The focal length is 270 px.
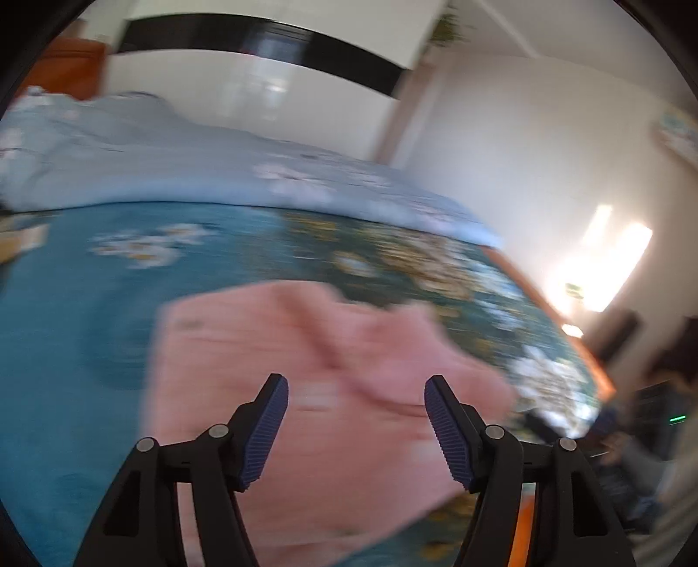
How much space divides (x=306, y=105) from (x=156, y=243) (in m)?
1.675

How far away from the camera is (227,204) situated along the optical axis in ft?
1.798

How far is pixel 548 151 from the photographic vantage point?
5.178 feet

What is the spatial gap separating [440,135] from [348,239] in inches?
124.29

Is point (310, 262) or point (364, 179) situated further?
point (364, 179)

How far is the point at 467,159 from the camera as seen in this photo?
2435 millimetres

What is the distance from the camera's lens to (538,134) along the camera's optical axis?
1.616 metres

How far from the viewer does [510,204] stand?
2.030m

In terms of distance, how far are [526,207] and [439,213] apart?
171.8cm

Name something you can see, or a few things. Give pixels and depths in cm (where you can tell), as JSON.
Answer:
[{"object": "white wardrobe", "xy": [244, 96], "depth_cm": 125.1}, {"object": "pale blue flowered quilt", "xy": [175, 166], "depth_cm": 50.5}, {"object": "bed", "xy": [79, 332]}, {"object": "pink fleece garment", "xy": [306, 393]}]

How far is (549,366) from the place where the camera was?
19.23 inches

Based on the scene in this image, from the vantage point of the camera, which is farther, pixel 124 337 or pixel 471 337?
pixel 471 337

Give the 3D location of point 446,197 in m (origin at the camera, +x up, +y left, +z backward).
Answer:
(0.513, -0.444, -1.141)

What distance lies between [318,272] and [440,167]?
10.079 feet

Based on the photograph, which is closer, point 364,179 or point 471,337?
point 471,337

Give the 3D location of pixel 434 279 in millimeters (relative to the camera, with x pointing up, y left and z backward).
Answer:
(58, -185, -578)

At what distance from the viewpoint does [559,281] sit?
1645mm

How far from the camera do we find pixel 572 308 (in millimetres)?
1544
